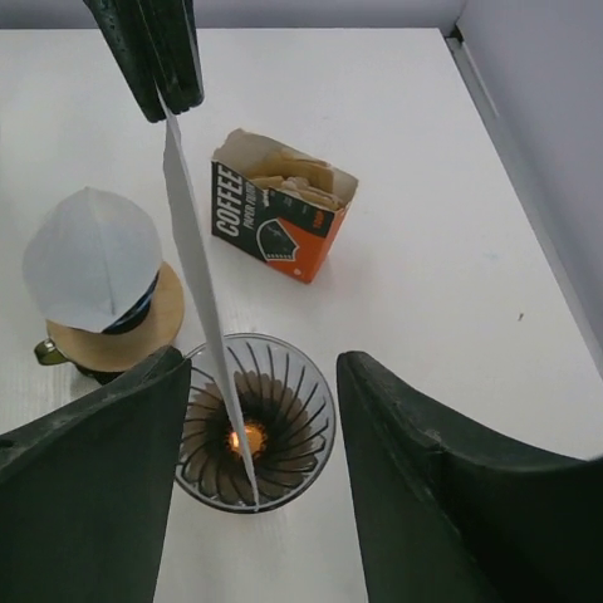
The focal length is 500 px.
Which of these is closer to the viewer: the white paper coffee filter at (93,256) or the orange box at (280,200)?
the white paper coffee filter
